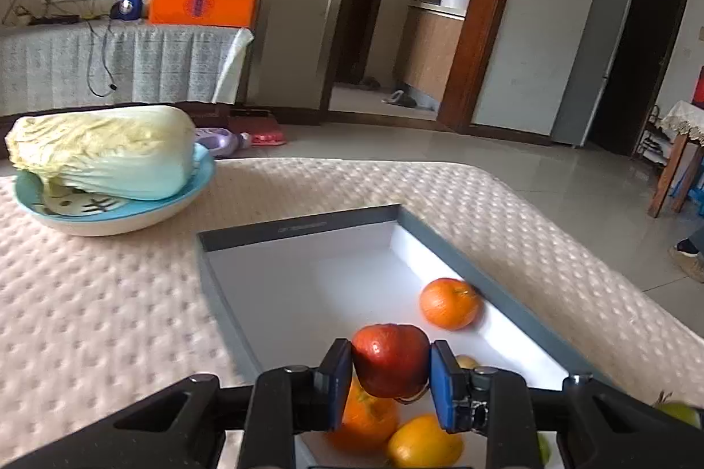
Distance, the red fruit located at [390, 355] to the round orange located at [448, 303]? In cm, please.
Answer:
around 14.7 centimeters
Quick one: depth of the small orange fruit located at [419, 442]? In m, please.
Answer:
around 0.182 meters
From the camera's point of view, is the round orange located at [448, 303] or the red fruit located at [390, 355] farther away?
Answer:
the round orange
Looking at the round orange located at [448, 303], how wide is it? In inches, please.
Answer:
around 1.6 inches
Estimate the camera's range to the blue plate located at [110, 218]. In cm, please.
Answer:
around 27.1 centimeters
